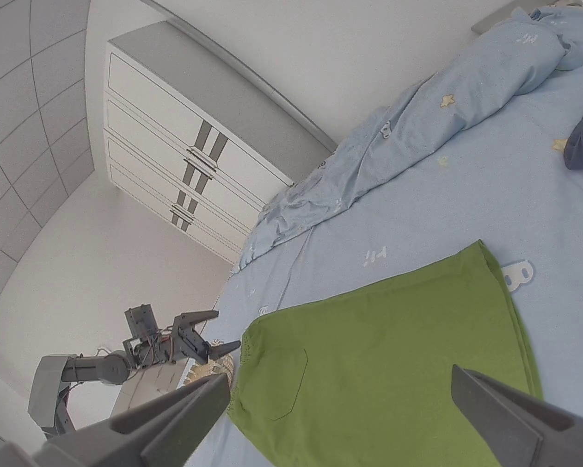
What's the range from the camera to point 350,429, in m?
0.203
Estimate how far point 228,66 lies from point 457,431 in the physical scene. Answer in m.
1.991
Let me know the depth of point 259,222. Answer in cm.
131.3
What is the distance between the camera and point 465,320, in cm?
18.5
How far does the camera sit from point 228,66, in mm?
1499
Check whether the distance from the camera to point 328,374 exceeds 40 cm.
no
